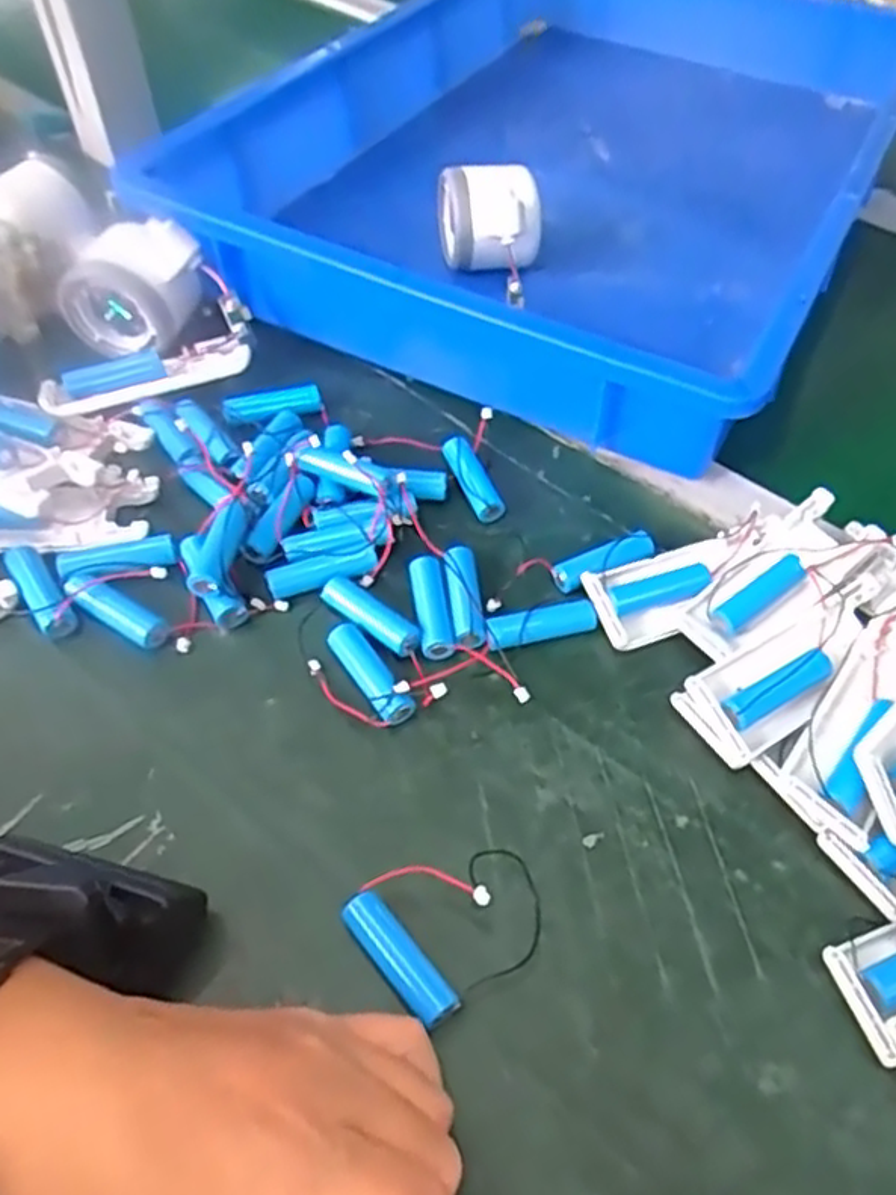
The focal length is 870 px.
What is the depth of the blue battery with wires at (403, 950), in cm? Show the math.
Edge pixels: (377, 972), (528, 868)
Real size: about 6.4 cm
Size in the image = sqrt((528 - 377)^2 + (972 - 868)^2) = 183 px
Depth = focal length * real size / size in the image = 870 * 6.4 / 183 = 30.4 cm
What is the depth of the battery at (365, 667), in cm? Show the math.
Edge pixels: (333, 627), (406, 721)
Real size: about 5.0 cm
Size in the image = sqrt((406 - 333)^2 + (721 - 627)^2) = 119 px
Depth = focal length * real size / size in the image = 870 * 5.0 / 119 = 36.6 cm
